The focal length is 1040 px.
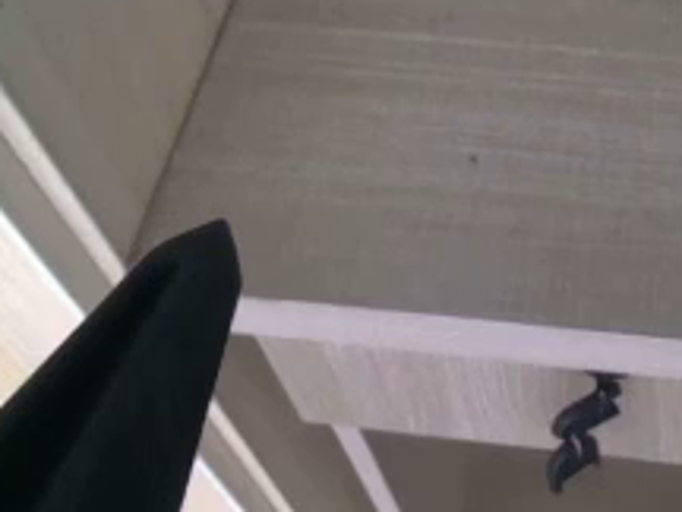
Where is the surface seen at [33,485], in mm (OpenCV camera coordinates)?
(-26, 20, 95)

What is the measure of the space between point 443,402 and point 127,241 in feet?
0.474

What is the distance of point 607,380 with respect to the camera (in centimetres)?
36.2

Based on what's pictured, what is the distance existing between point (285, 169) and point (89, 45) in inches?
3.18

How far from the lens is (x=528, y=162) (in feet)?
1.225

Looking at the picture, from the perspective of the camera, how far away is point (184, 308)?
4.55 inches

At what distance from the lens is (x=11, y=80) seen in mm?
311

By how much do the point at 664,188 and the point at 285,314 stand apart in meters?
0.141

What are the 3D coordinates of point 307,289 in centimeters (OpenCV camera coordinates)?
(-1.0, 1.2, 36.1)

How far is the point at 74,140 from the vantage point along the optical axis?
345 millimetres

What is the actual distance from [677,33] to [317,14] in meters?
0.147

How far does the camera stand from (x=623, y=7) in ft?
1.341

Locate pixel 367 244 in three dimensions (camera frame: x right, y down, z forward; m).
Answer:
(0.010, -0.003, 0.367)

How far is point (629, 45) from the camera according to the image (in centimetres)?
39.6

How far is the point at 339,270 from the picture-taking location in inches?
14.29

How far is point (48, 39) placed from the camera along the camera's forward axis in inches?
12.83
